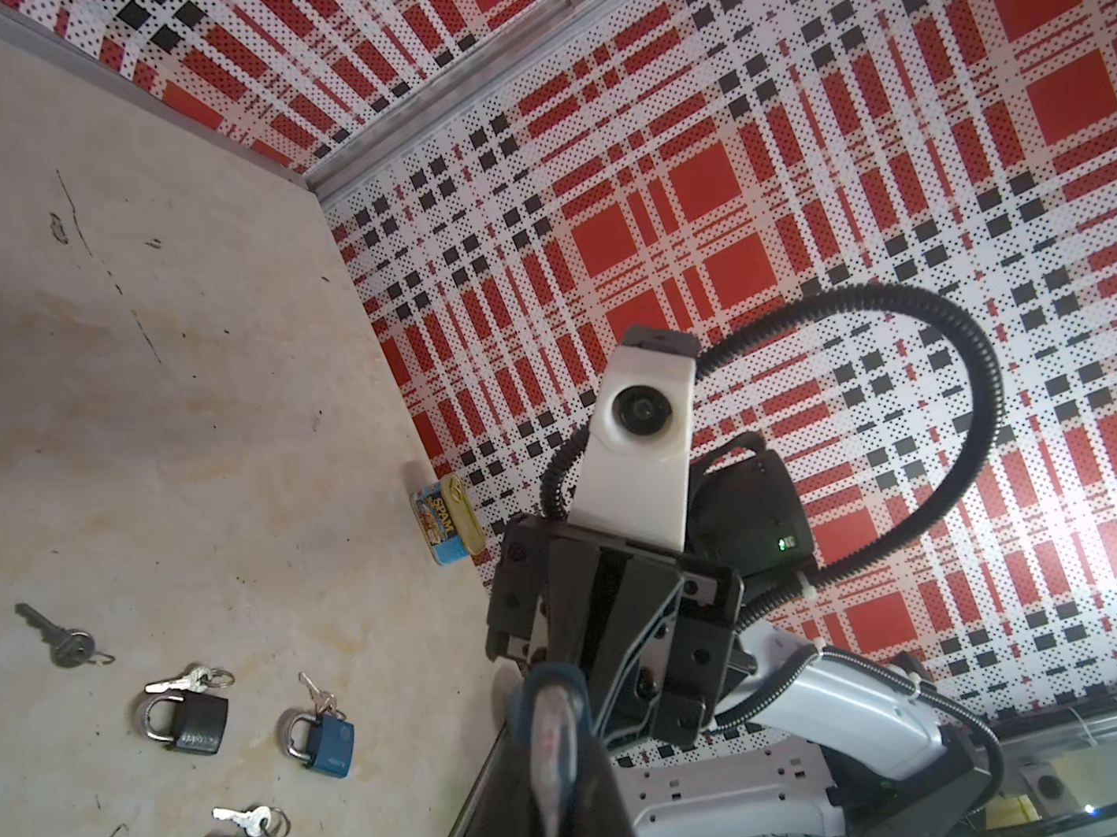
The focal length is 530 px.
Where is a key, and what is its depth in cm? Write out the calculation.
Position in the image: (263, 821)
Endpoints: (213, 814), (290, 826)
Size in the image = √((290 - 213)² + (826 - 814)²) = 78 px
Real size ≈ 5.3 cm
Depth = focal length · real size / size in the image = 530 · 5.3 / 78 = 36.0 cm
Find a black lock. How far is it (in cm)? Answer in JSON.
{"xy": [200, 716], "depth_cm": 33.1}
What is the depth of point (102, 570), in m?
0.32
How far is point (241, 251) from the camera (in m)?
0.54
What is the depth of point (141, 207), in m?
0.45
